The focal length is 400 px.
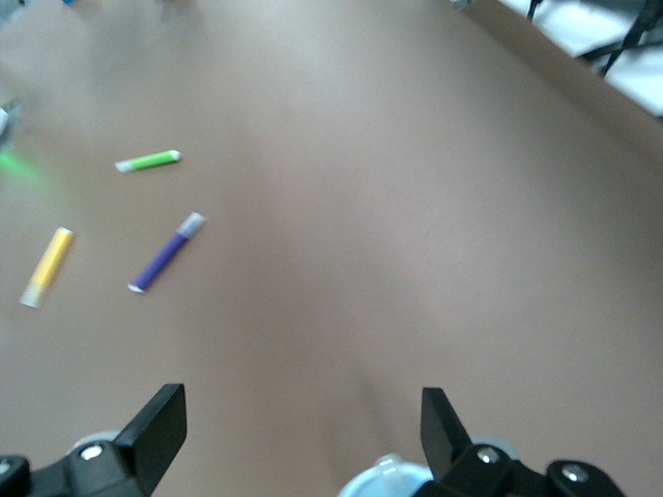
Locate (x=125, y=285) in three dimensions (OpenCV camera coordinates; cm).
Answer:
(-28.7, 4.8, 55.0)

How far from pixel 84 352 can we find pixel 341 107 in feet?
1.55

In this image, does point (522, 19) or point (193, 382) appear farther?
point (522, 19)

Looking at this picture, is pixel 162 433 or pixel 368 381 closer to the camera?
pixel 162 433

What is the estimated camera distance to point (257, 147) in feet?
1.84

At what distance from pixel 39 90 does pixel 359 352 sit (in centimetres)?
108.9

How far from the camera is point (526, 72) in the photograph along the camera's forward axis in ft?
1.43

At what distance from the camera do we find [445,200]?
408 millimetres

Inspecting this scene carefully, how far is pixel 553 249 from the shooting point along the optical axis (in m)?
0.35

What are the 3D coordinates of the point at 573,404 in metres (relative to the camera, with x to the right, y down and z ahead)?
(0.177, 0.114, 0.294)

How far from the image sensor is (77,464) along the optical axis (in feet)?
0.33

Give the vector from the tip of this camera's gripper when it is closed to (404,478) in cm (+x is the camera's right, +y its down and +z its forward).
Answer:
(5.6, 8.7, 9.2)

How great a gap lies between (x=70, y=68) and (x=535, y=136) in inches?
41.96

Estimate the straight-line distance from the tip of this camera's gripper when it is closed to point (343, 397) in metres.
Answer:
0.21

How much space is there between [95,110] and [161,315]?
1.830 feet

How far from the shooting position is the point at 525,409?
0.998ft

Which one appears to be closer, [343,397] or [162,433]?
[162,433]

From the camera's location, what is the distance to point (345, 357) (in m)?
0.38

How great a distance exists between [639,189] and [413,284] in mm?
207

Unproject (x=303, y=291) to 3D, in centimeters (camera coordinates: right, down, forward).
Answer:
(-3.3, 4.4, 43.0)

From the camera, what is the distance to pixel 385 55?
0.54 metres

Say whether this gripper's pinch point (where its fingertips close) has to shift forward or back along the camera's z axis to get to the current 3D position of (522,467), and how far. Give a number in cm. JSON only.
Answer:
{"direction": "back", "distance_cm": 5.7}

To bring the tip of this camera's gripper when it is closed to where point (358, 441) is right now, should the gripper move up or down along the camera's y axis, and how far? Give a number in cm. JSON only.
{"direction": "down", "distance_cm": 10.5}

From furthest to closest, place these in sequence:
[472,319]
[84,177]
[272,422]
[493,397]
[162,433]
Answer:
[84,177]
[272,422]
[472,319]
[493,397]
[162,433]

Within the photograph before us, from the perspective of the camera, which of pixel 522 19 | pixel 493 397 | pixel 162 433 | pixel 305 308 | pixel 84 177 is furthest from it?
pixel 84 177

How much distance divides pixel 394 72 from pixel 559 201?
0.27 meters

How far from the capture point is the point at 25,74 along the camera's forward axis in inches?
42.39
